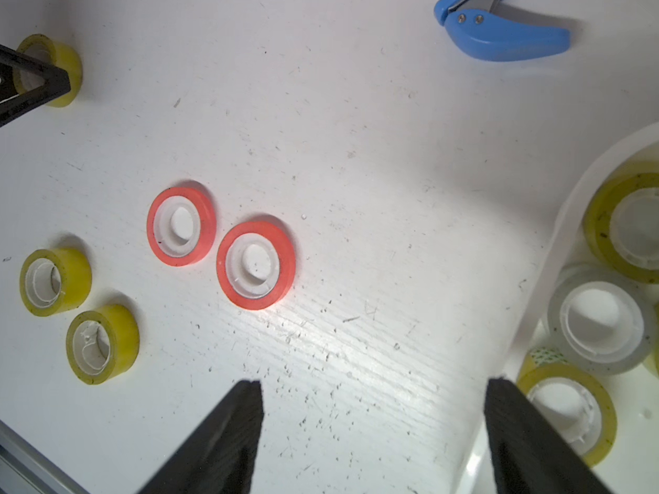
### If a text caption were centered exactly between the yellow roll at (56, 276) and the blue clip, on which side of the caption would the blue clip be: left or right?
right

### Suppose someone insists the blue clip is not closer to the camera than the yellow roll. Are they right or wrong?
wrong

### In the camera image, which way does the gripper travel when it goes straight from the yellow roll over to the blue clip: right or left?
right

